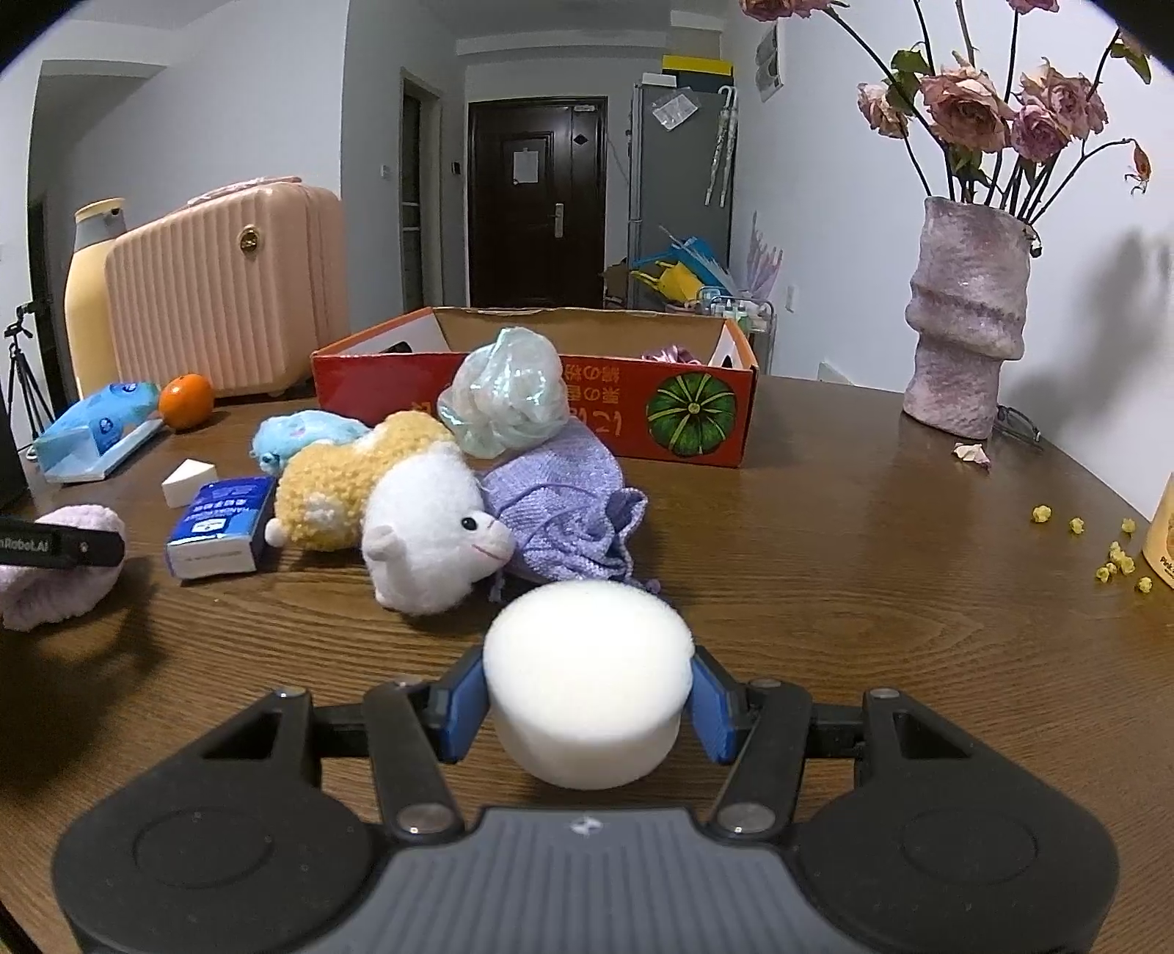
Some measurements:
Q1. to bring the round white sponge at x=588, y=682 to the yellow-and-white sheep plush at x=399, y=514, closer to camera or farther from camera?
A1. farther

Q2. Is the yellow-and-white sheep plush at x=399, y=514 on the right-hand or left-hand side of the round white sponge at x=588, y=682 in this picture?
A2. left

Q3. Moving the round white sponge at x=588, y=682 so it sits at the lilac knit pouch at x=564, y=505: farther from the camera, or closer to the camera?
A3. farther

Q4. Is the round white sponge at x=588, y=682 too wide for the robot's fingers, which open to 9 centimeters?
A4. no

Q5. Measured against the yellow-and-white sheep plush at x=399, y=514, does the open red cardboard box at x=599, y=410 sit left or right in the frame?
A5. right

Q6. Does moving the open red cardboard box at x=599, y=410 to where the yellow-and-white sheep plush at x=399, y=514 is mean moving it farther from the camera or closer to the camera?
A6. closer

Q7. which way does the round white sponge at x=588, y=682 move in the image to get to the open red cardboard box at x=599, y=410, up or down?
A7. up

